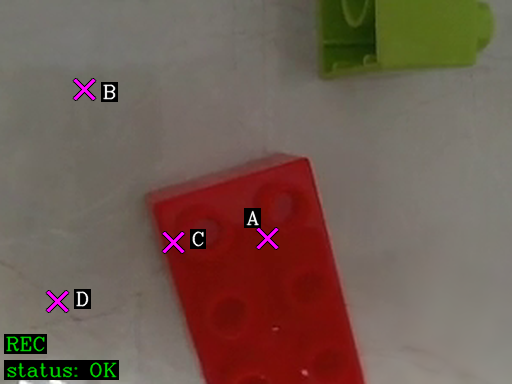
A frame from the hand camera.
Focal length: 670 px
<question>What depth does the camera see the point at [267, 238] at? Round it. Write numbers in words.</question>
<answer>Thirteen centimetres.</answer>
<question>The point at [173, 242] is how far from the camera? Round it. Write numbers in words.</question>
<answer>Twelve centimetres.</answer>
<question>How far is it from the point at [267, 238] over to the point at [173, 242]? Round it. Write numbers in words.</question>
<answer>Two centimetres.</answer>
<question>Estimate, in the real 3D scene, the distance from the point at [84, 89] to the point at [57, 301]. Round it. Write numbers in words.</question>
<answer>Four centimetres.</answer>
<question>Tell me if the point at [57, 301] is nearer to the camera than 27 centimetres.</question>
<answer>Yes.</answer>
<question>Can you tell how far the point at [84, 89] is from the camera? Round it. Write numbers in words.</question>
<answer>Fourteen centimetres.</answer>
